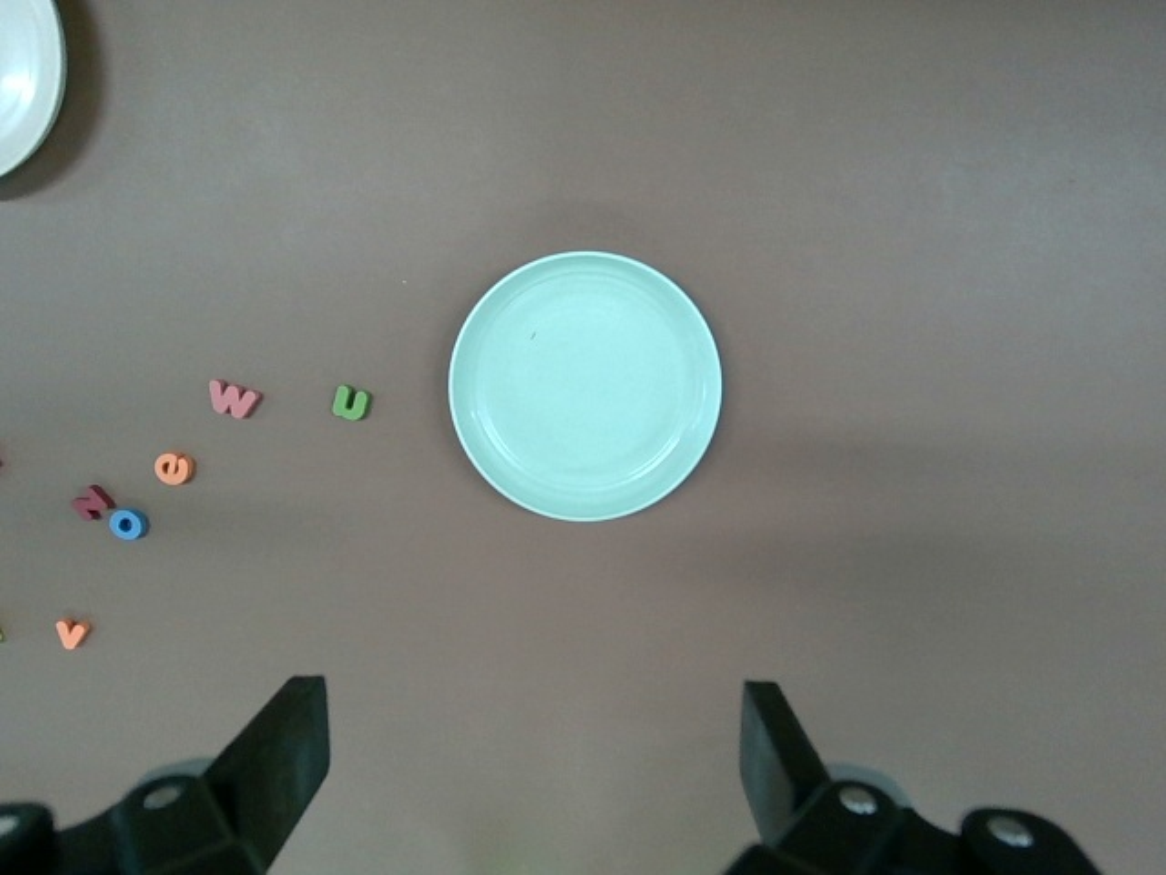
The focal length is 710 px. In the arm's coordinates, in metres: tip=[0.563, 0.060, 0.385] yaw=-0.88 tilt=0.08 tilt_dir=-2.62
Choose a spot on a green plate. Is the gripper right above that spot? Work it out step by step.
Green plate: pixel (583, 383)
Going straight down, the gripper lands at: (575, 420)
Gap right in the image ≈ 0.007 m
Gap up in the image ≈ 0.028 m
Image right, in the arm's axes = (cos(yaw), sin(yaw)) = (cos(-0.88), sin(-0.88)) = (0.637, -0.771)
Image up, in the arm's axes = (-sin(yaw), cos(yaw)) = (0.771, 0.637)
Move = gap right × image right + gap up × image up = 0.007 × (0.637, -0.771) + 0.028 × (0.771, 0.637) = (0.026, 0.012) m
New position = tip + move = (0.563, 0.060) + (0.026, 0.012) = (0.589, 0.072) m
Length of the move = √(0.026² + 0.012²) = 0.029 m
Lined up (within 0.02 m)? 0.029 ≥ 0.02, so no
